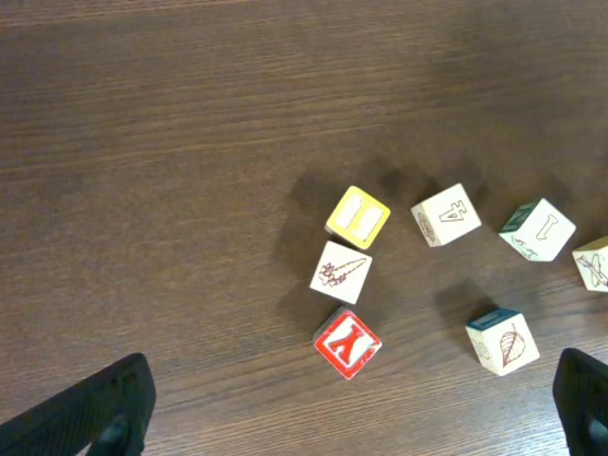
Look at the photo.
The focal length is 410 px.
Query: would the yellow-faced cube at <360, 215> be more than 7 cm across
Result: No
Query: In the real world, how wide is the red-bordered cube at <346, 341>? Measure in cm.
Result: 3.4
